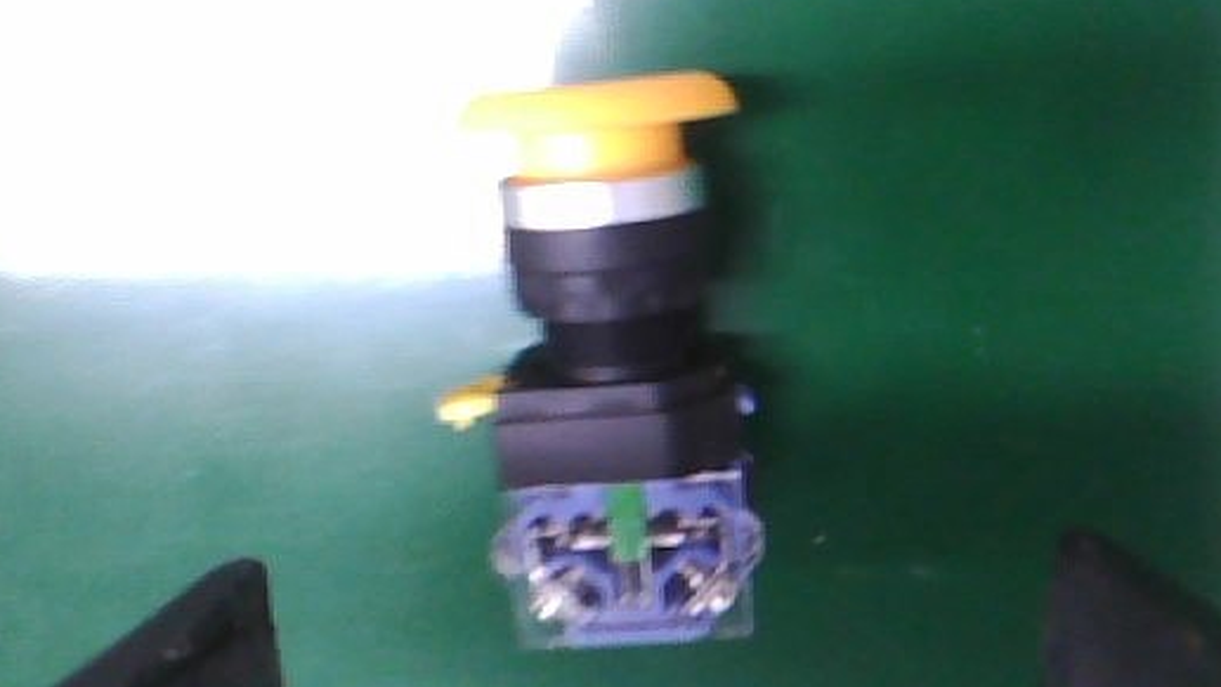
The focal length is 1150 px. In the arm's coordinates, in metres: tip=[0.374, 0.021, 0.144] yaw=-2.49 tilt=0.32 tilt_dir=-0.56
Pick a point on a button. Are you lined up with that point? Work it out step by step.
Button: at (612, 395)
Going straight down, the gripper lands at: (713, 508)
Offset right in the picture: about -0.013 m
Offset up in the picture: about 0.019 m
Picture right, in the arm's axes = (cos(yaw), sin(yaw)) = (cos(-2.49), sin(-2.49)) = (-0.795, -0.606)
Picture up, in the arm's axes = (-sin(yaw), cos(yaw)) = (0.606, -0.795)
Move = offset right * picture right + offset up * picture up = -0.013 * (-0.795, -0.606) + 0.019 * (0.606, -0.795) = (0.022, -0.007) m
Goal = tip + move = (0.374, 0.021) + (0.022, -0.007) = (0.396, 0.014) m
Length of the move = sqrt(0.022^2 + (-0.007)^2) = 0.023 m
Lined up (within 0.02 m)? 0.023 >= 0.02, so no
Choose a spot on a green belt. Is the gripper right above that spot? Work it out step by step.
Green belt: at (1035, 253)
Going straight down, the gripper lands at: (713, 508)
Offset right in the picture: about 0.051 m
Offset up in the picture: about 0.037 m
Picture right, in the arm's axes = (cos(yaw), sin(yaw)) = (cos(-2.49), sin(-2.49)) = (-0.795, -0.606)
Picture up, in the arm's axes = (-sin(yaw), cos(yaw)) = (0.606, -0.795)
Move = offset right * picture right + offset up * picture up = 0.051 * (-0.795, -0.606) + 0.037 * (0.606, -0.795) = (-0.018, -0.060) m
Goal = tip + move = (0.374, 0.021) + (-0.018, -0.060) = (0.356, -0.039) m
Length of the move = sqrt((-0.018)^2 + (-0.060)^2) = 0.063 m
Lined up (within 0.02 m)? 0.063 >= 0.02, so no
